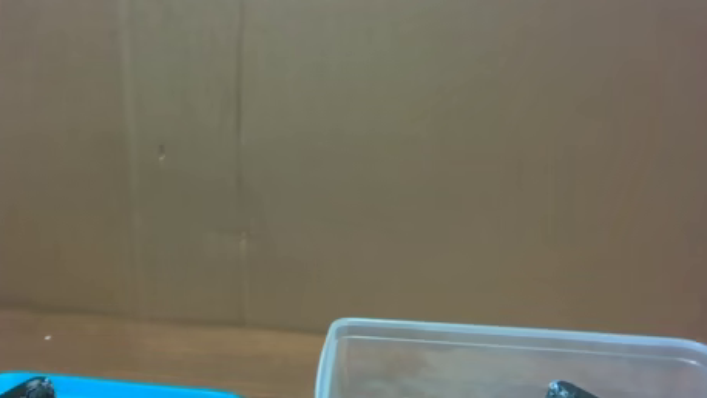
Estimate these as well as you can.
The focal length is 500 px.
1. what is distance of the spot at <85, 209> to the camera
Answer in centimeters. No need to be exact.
64 cm, roughly.
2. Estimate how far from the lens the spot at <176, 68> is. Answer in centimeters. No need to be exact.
Approximately 59 cm.
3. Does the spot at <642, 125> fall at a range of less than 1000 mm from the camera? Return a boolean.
true
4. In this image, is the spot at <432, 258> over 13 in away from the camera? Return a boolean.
true
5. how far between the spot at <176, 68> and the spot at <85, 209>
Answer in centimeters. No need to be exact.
I'd say 23 cm.
